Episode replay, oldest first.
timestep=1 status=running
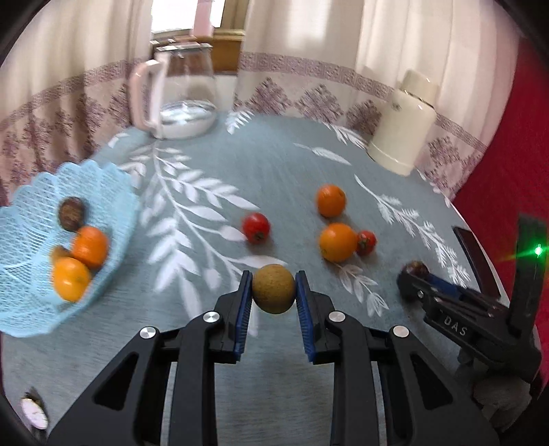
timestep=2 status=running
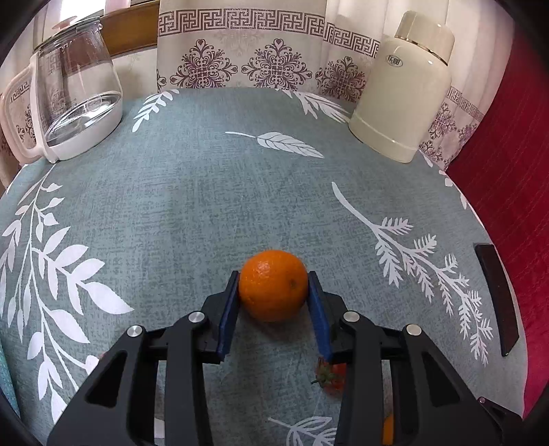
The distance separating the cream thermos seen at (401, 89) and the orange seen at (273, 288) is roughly 29.1 cm.
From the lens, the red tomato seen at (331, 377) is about 8.3 cm away.
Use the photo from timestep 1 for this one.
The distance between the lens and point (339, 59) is 43.2 cm.
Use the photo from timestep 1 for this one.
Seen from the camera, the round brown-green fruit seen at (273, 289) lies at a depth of 10.3 cm.
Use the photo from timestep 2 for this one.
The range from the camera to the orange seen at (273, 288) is 9.6 cm.
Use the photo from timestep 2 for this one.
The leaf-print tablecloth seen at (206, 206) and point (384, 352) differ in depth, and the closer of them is point (384, 352).
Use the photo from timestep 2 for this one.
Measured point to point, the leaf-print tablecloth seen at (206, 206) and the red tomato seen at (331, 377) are 14.3 cm apart.
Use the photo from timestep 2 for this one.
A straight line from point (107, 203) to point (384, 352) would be 21.2 cm long.
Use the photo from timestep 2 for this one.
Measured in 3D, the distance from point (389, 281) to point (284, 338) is 9.3 cm.
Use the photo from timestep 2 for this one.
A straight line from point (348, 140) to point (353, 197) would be 12.9 cm long.
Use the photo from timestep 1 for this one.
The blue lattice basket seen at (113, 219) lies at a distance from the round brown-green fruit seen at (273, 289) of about 18.5 cm.
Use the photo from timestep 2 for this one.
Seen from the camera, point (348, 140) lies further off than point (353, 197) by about 8.1 cm.
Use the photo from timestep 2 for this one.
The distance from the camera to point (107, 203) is 14.2 cm.
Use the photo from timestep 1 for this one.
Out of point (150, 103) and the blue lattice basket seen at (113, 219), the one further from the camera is point (150, 103).
